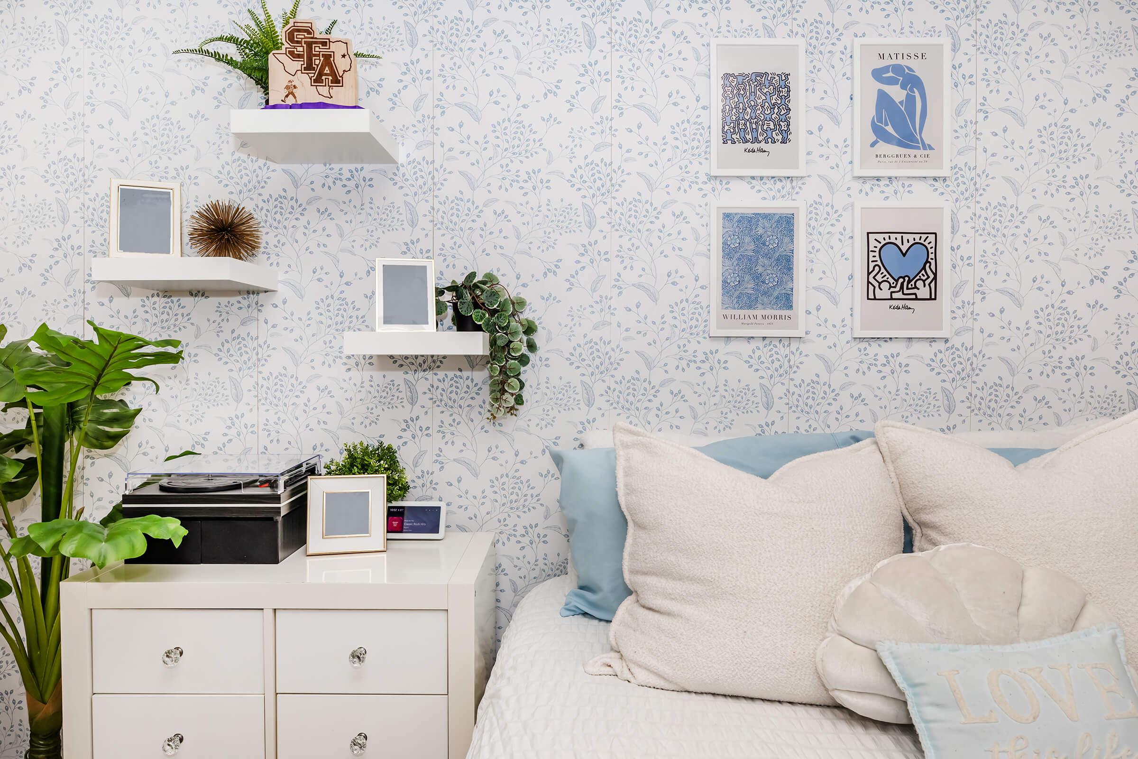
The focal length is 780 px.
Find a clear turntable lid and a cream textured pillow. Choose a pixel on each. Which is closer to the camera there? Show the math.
Clear turntable lid: at (226, 472), depth ≈ 161.2 cm
Cream textured pillow: at (740, 565), depth ≈ 127.9 cm
Compare the depths: 127.9 < 161.2
Closer: cream textured pillow
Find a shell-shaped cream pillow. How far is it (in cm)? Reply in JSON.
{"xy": [940, 617], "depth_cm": 116.6}
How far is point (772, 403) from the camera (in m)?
1.843
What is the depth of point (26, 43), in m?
1.844
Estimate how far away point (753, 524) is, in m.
1.302
